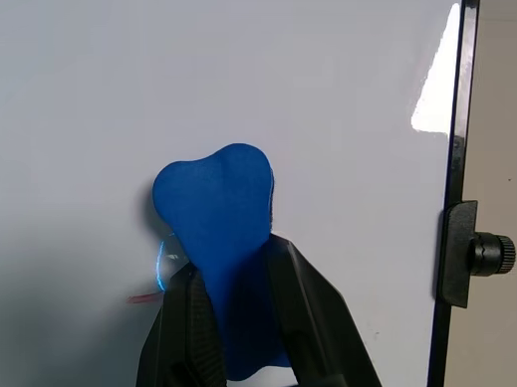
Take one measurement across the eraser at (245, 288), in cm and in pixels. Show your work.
Physical size ≈ 7.3 cm
Edge pixels: (203, 158), (270, 364)
Size in pixels = √((270 − 203)² + (364 − 158)²) = 217 px
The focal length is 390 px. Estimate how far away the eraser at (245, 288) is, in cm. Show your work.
Distance = focal length × physical size / size in pixels = 390 × 7.3 / 217 = 13.1 cm
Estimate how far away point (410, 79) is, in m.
0.174
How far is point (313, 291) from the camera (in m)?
0.097
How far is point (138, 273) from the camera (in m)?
0.166
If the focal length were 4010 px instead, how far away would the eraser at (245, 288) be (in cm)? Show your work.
Distance = focal length × physical size / size in pixels = 4010 × 7.3 / 217 = 134.9 cm
